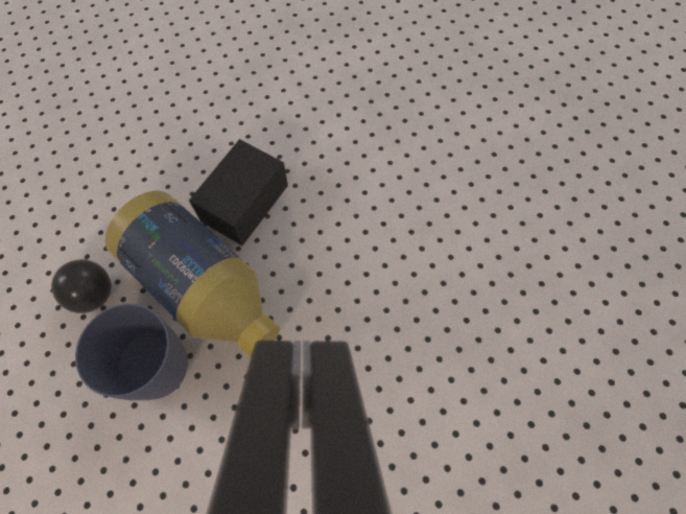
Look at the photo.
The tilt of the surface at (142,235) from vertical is 77 deg.
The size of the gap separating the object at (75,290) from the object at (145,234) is 13 mm.
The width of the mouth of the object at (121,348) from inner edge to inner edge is 60 mm.
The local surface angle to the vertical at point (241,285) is 41 deg.
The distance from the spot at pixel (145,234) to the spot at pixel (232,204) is 73 mm.
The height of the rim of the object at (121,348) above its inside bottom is 54 mm.
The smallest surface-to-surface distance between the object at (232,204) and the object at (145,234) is 6 mm.
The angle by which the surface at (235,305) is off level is 36 deg.
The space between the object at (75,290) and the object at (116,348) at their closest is 33 mm.
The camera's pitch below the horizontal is 66 deg.
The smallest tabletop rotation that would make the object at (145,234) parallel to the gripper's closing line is 43 deg.
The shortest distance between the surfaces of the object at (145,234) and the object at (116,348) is 6 mm.
